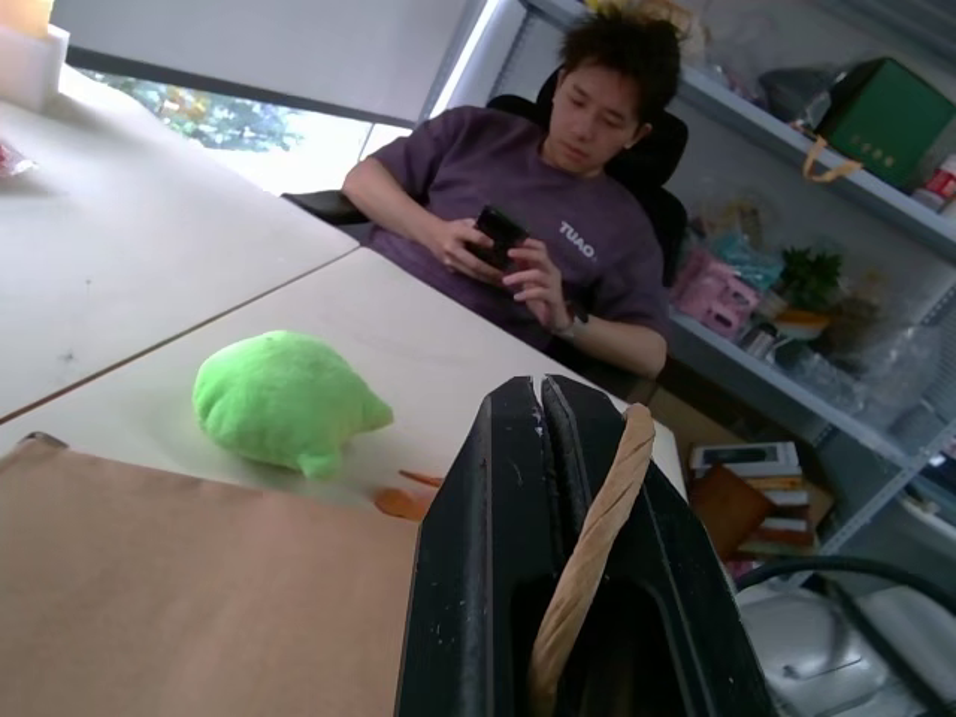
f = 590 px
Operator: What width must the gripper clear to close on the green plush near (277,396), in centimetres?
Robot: Approx. 8.6 centimetres.
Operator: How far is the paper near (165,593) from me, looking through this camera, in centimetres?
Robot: Approx. 21.7 centimetres.
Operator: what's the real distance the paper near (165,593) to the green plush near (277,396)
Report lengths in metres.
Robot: Approx. 0.104 metres.
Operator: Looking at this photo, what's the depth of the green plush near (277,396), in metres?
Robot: Approx. 0.292 metres.
